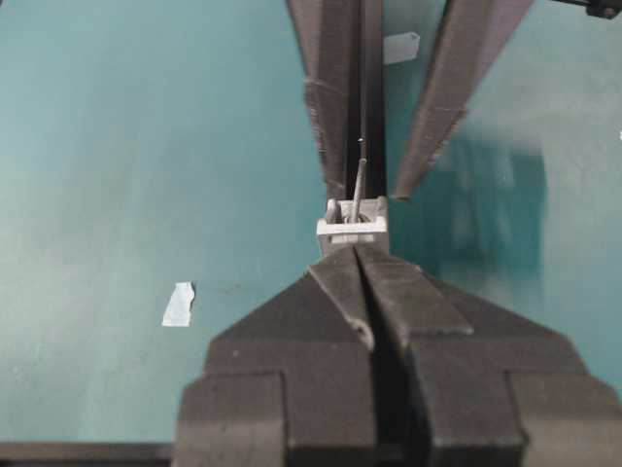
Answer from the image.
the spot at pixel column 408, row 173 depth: 0.166 meters.
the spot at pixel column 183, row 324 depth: 0.231 meters.
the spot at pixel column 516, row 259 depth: 0.229 meters.
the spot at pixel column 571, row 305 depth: 0.217 meters.
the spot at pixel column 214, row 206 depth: 0.257 meters.
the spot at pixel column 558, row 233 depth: 0.232 meters.
